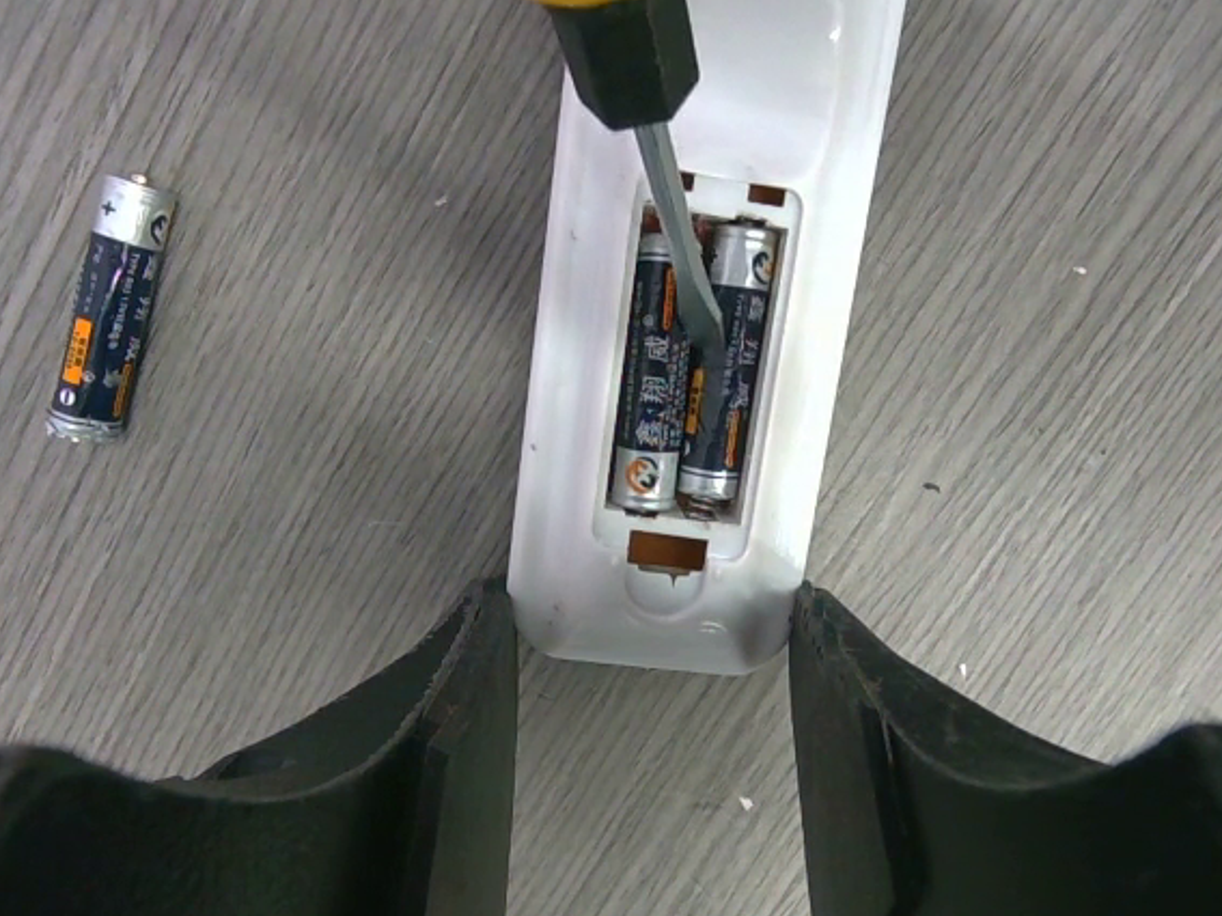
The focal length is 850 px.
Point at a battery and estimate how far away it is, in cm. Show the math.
Pixel: (113, 300)
Opposite edges: (82, 440), (142, 175)
Apparent size = sqrt((142 - 82)^2 + (440 - 175)^2) = 272 px
Real size ≈ 4.2 cm
Distance = focal length * real size / apparent size = 850 * 4.2 / 272 = 13.1 cm
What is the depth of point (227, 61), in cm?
13.1
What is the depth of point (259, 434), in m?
0.143
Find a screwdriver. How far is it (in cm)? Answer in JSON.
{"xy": [626, 42], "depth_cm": 8.2}
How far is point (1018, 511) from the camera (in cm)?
15.7
